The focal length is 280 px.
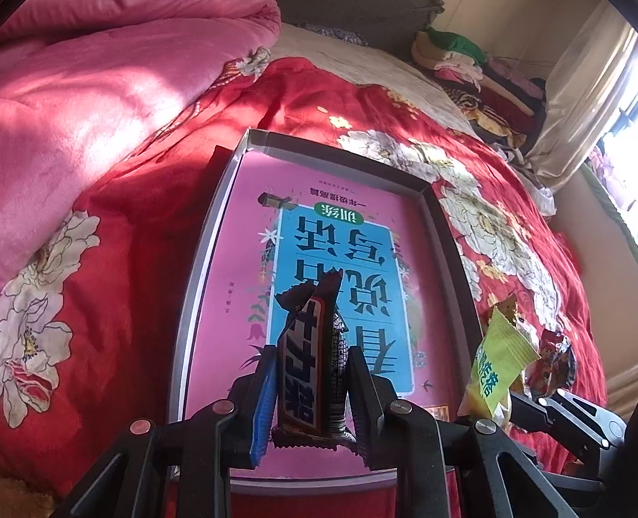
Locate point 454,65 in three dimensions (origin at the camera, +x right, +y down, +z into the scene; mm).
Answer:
(790, -1156, 1216)

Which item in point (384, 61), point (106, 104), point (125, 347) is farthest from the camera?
point (384, 61)

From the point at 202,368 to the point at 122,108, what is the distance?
25.6 cm

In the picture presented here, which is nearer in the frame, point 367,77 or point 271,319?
point 271,319

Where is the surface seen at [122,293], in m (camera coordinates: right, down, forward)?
(-0.141, 0.022, 0.165)

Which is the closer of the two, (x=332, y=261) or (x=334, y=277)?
(x=334, y=277)

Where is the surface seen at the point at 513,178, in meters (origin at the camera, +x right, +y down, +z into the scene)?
(0.497, -0.218, 0.573)

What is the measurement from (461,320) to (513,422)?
117 mm

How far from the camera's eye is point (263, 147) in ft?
0.908

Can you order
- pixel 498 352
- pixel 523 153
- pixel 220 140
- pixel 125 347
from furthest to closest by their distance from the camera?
pixel 523 153
pixel 220 140
pixel 125 347
pixel 498 352

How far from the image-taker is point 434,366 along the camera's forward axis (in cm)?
20.7

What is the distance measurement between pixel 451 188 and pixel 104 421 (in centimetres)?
47.8

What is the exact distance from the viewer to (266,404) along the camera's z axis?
83 millimetres

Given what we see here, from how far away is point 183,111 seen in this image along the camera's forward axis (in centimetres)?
29.3

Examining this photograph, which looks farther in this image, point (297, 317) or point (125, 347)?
point (125, 347)

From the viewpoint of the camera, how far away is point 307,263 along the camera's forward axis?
224 millimetres

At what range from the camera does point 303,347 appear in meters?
0.106

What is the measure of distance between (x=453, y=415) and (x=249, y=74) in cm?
54.9

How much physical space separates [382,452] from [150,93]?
361 millimetres

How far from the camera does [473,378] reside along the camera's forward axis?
0.383 ft

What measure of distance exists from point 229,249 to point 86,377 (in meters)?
0.142

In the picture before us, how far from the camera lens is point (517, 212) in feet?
1.542

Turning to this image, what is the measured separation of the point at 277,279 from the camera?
0.206 meters
